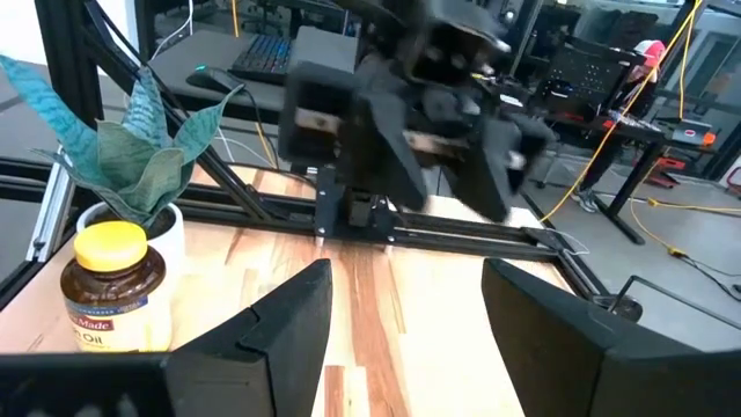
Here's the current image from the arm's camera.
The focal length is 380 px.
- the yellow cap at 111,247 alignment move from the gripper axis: Left: 0.209 metres / down: 0.068 metres
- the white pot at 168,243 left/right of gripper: Left
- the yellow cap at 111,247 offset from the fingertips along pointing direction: 0.152 metres
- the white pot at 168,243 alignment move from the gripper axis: Left: 0.232 metres / down: 0.117 metres
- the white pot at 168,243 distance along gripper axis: 0.260 metres
